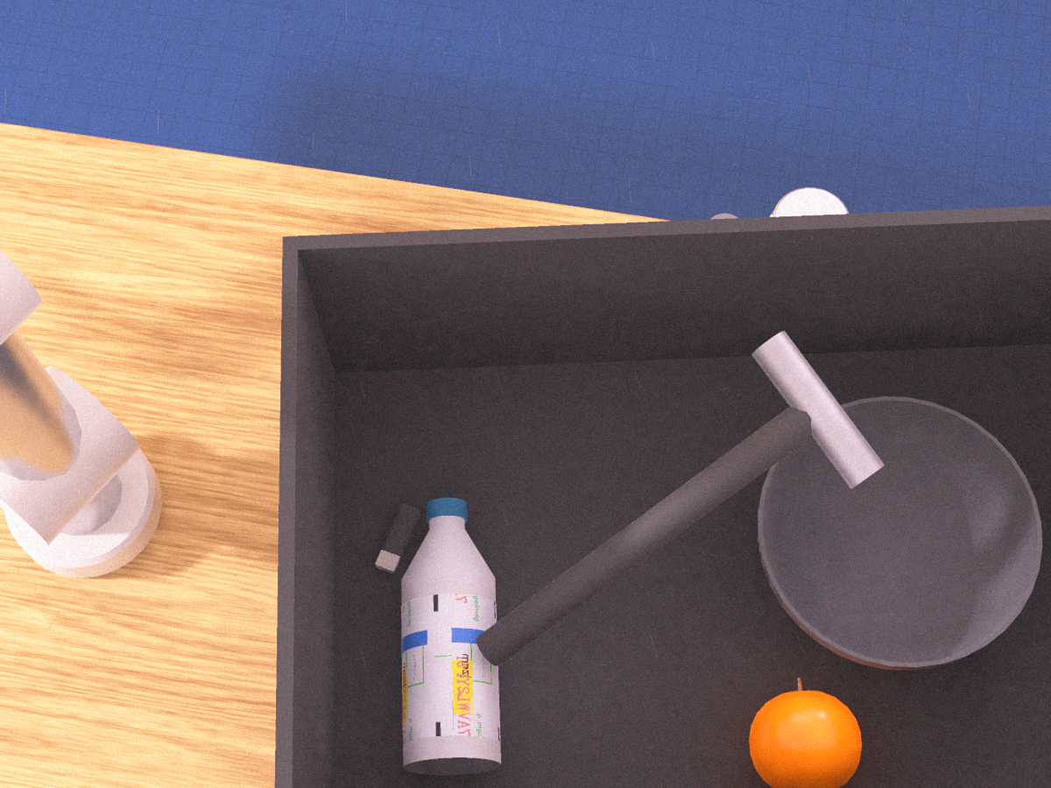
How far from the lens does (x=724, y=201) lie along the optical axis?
2.15 meters

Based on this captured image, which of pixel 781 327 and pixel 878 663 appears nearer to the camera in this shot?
pixel 878 663

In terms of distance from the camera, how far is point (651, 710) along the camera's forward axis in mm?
1313

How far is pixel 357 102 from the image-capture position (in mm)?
2202

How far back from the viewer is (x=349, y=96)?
2.21 m

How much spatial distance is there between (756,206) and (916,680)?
93.0 centimetres

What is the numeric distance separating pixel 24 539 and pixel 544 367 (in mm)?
412

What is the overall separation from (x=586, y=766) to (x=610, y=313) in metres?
0.33

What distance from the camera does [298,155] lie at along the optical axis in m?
2.18

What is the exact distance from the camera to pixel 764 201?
214.4 cm

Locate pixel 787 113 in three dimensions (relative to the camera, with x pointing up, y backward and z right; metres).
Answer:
(0.339, -2.188, 0.317)

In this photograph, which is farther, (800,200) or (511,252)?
(800,200)

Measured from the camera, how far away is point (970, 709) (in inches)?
51.56

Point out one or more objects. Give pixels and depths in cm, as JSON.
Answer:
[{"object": "bowl", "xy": [902, 538], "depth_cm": 135.3}, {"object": "bottle", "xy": [448, 651], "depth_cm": 126.2}]

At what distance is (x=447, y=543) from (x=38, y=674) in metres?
0.32

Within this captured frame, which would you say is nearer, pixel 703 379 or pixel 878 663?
pixel 878 663

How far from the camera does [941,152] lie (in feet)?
7.10

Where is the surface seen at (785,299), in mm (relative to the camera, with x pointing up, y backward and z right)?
(69, -1316, 189)
